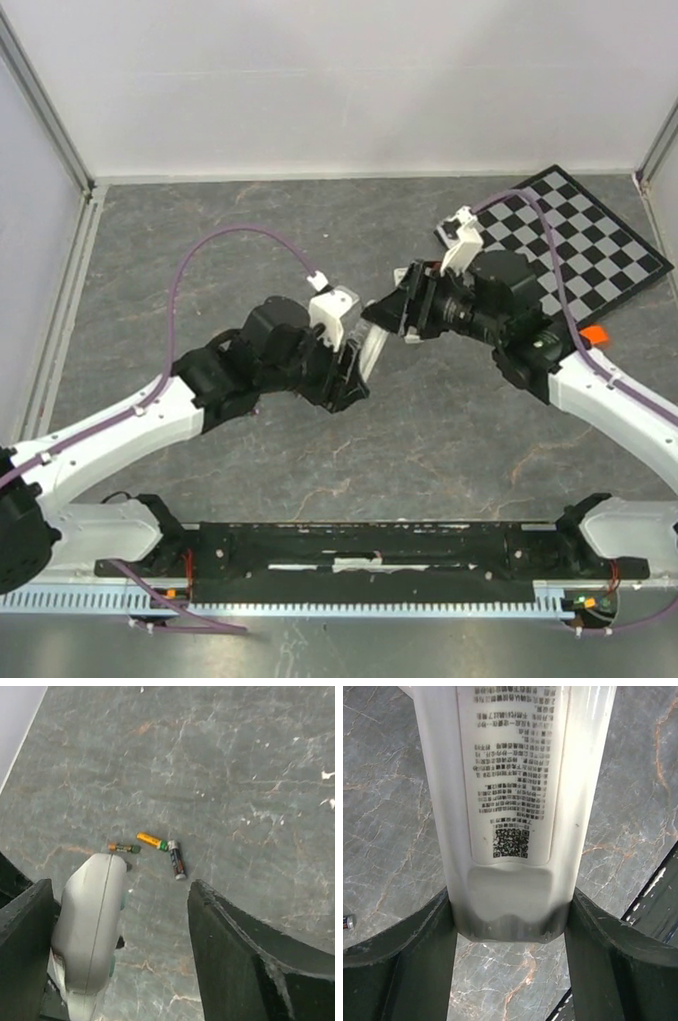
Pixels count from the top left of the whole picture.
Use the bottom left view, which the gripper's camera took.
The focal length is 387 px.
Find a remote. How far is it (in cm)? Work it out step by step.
Pixel: (92, 926)
Edge pixels: (54, 931), (117, 943)
Apparent span = √((117 − 54)² + (943 − 931)²) = 64 px
Physical span ≈ 2.2 cm
Distance from the camera = focal length × physical span ÷ apparent span = 387 × 2.2 ÷ 64 = 13.3 cm
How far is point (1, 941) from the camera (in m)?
0.087
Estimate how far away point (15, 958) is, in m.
0.095
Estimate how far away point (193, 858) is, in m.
0.389
